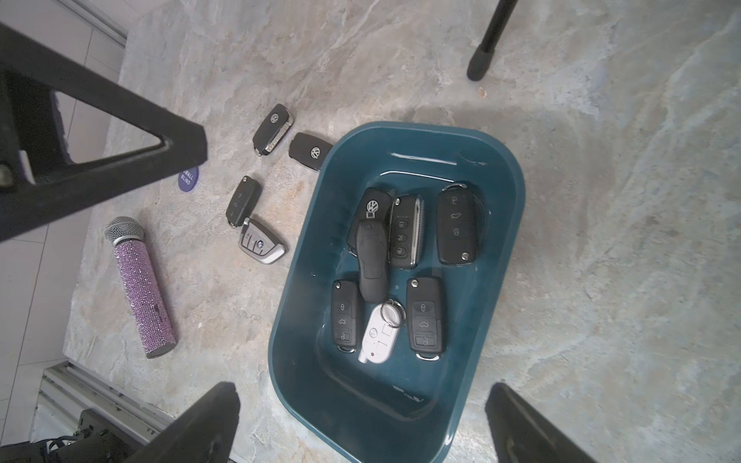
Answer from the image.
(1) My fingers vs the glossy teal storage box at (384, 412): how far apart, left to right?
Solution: right 0.023 metres
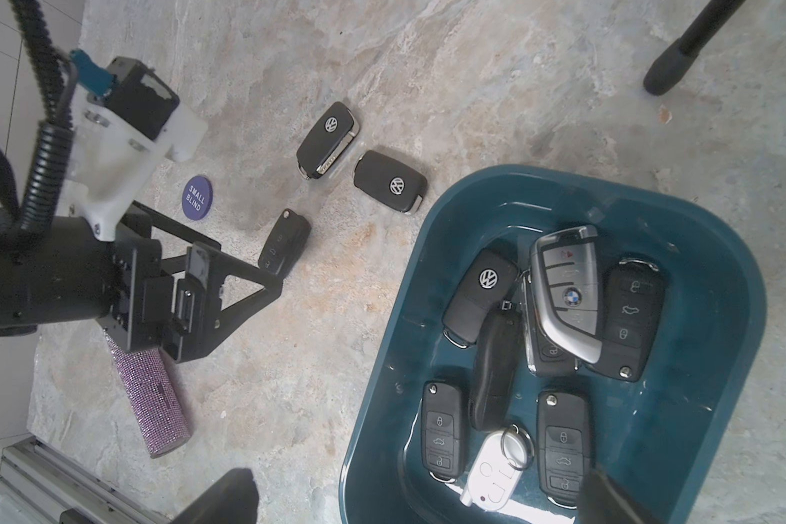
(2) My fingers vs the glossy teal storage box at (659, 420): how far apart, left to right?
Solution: right 0.139 metres
